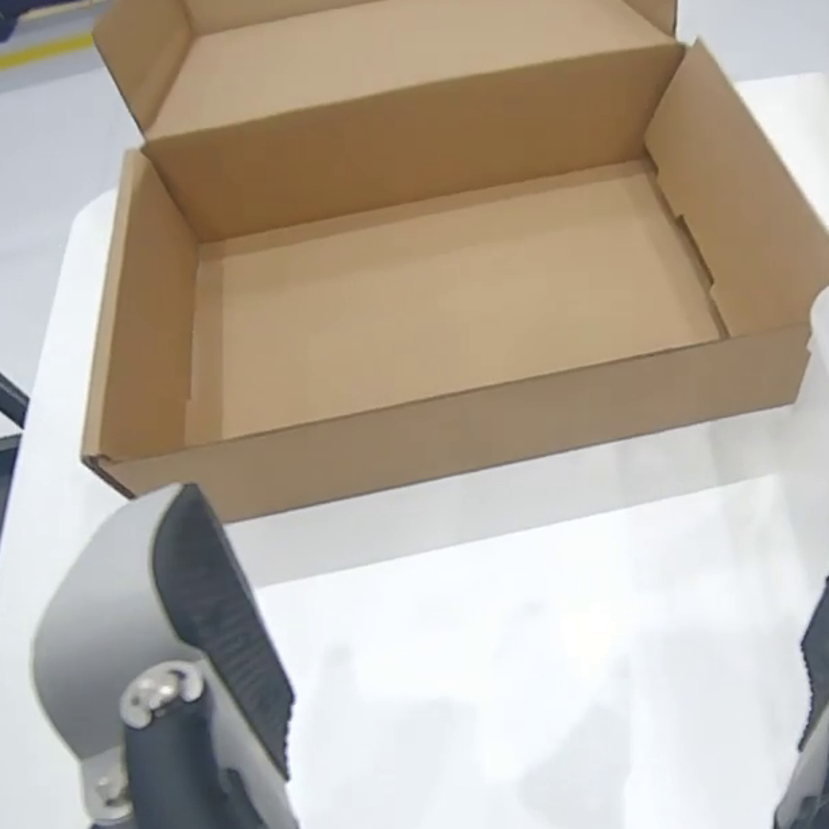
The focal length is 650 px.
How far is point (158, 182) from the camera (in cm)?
34.2
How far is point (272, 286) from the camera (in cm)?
36.7
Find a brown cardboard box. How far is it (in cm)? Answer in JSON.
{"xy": [440, 206], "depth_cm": 39.1}
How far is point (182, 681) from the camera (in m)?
0.087
